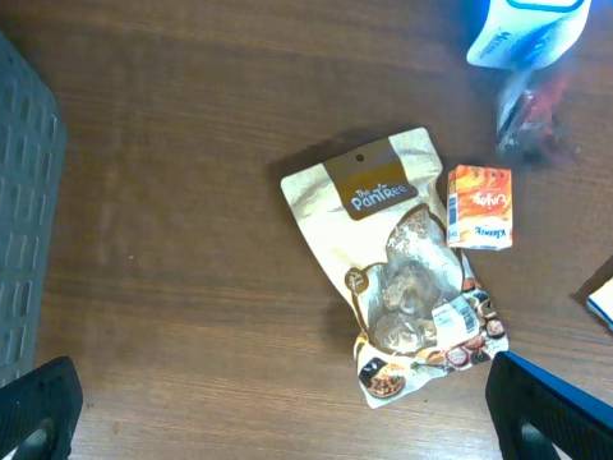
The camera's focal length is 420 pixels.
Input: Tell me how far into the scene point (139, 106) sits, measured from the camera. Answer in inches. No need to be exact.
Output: About 16 inches.
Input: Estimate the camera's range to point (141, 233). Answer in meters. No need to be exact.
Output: About 0.39 meters.
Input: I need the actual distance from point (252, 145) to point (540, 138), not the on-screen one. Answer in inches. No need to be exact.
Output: About 12 inches.
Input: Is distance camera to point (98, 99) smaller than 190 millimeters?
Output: No.
